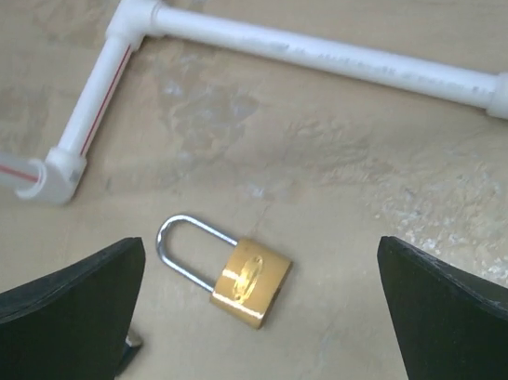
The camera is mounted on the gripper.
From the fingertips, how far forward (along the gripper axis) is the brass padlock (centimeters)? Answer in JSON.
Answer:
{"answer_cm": 6.7}
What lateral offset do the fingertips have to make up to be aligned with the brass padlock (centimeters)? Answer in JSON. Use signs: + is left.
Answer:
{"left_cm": 1.1}
